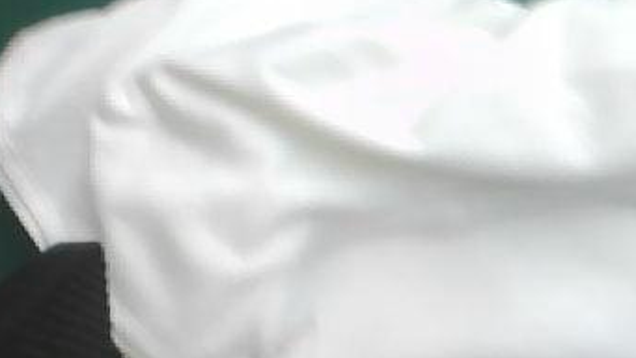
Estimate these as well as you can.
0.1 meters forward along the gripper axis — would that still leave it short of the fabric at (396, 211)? Yes
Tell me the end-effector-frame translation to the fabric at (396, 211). Right: 0.002 meters, down: 0.096 meters and forward: 0.190 meters
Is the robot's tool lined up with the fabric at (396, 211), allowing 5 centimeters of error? No
